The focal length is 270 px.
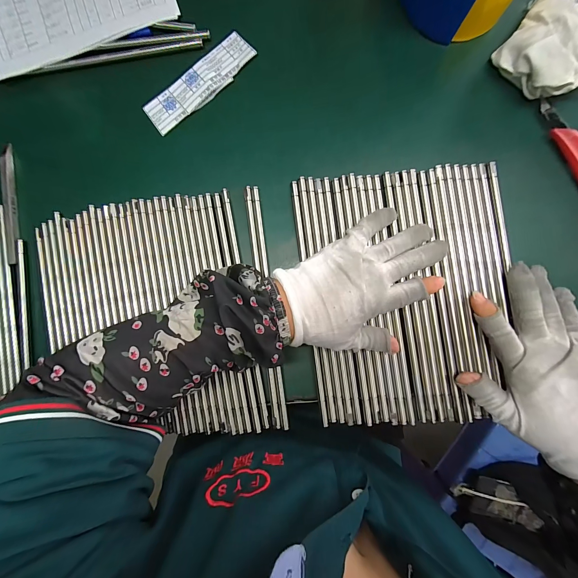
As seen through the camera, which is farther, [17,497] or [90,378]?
[90,378]

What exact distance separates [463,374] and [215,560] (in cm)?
23.6

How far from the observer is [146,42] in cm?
30.0

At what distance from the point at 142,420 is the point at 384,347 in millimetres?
209

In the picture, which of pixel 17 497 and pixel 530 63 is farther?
pixel 530 63

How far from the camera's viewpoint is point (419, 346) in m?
0.267

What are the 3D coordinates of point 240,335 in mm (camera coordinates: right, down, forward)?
(-37, 35, 210)

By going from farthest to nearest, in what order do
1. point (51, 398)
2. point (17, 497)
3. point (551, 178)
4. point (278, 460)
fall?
1. point (551, 178)
2. point (278, 460)
3. point (51, 398)
4. point (17, 497)

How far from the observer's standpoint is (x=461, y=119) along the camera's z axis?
27.7cm

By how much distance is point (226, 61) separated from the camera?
0.966 ft

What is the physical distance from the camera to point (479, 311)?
0.253 m

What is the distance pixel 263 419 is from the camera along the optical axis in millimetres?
272

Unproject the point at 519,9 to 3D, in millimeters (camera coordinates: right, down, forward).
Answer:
(233, -282, 277)

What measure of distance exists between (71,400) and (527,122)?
0.452 meters

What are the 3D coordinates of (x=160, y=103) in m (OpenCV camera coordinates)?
(-0.140, -0.202, 0.299)

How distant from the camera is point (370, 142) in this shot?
28.2cm

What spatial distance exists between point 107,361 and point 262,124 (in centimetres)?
26.9

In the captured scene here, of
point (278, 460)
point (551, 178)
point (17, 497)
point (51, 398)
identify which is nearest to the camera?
point (17, 497)

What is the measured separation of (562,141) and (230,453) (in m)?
0.428

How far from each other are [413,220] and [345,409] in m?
0.198

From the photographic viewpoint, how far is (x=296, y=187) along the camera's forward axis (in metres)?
0.281

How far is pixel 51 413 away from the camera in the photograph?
0.549ft
